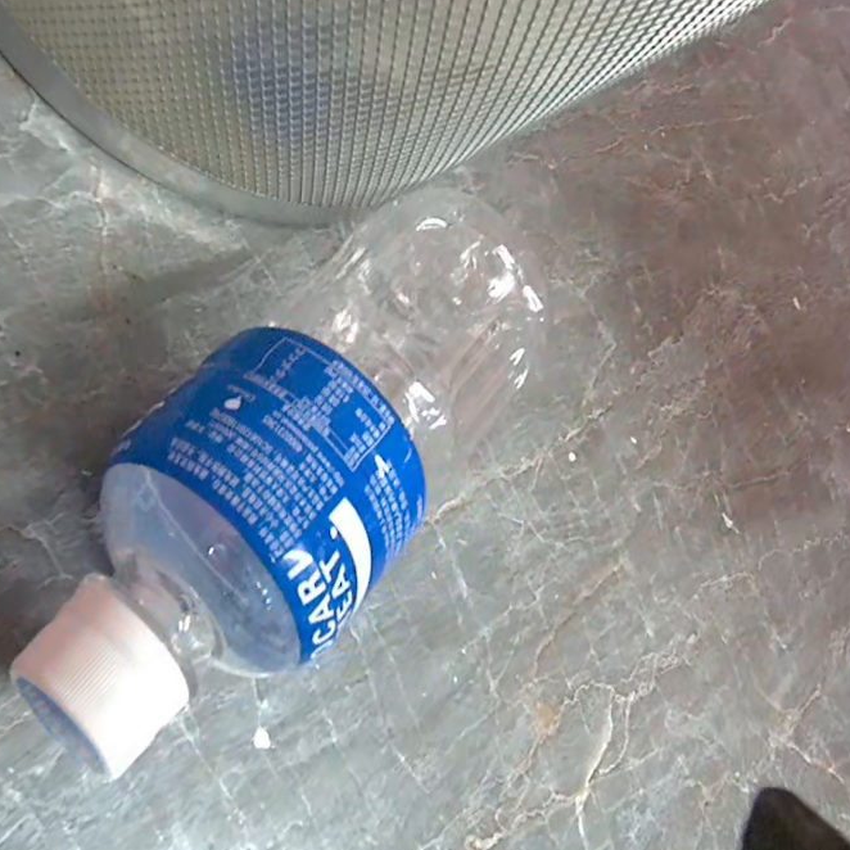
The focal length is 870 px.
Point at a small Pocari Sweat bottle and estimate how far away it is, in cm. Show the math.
Position in the image: (275, 480)
Edges: (172, 393), (390, 567)
Size in pixels = √((390 − 172)² + (567 − 393)²) = 279 px
Actual size ≈ 6.0 cm
Distance = focal length × actual size ÷ size in pixels = 870 × 6.0 ÷ 279 = 18.7 cm
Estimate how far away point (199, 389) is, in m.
0.191
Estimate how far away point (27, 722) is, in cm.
19.7
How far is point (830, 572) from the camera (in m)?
0.400
